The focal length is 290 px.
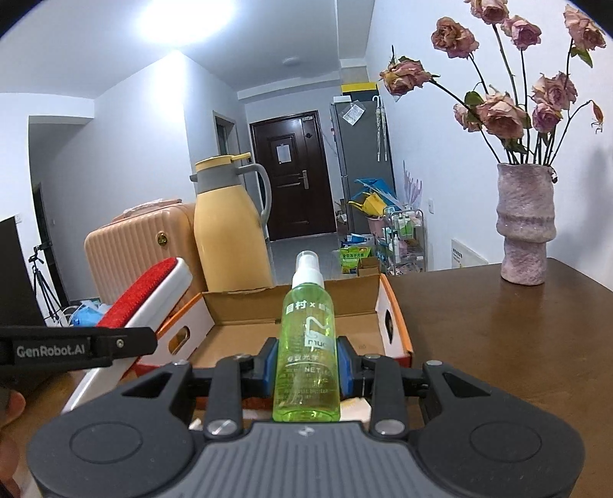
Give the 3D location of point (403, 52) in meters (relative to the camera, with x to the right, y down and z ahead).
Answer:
(0.656, -1.525, 1.415)

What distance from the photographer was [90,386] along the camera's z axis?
0.112 m

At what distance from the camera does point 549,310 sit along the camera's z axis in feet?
1.162

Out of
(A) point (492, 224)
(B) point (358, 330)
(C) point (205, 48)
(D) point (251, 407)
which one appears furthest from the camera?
(C) point (205, 48)

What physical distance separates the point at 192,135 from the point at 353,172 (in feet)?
5.730

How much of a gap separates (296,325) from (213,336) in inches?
15.38

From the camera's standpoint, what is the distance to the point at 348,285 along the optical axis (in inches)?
18.31

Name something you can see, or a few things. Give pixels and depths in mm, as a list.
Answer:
- pale block (356, 410): 227 mm
- brown wooden table (498, 345): 320 mm
- green spray bottle (308, 345): 126 mm

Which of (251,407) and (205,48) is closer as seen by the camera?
(251,407)

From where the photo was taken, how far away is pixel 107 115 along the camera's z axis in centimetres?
235.0

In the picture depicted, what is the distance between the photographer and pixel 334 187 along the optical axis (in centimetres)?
446.4

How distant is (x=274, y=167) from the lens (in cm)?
454.6

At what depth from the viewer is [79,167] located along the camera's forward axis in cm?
258.4

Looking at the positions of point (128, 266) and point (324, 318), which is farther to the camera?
point (128, 266)

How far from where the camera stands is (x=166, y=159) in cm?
250.1

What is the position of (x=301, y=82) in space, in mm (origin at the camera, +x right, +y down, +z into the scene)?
(-90, -3087, 3777)

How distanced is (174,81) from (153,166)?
959 mm

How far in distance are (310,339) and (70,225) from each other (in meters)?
4.316
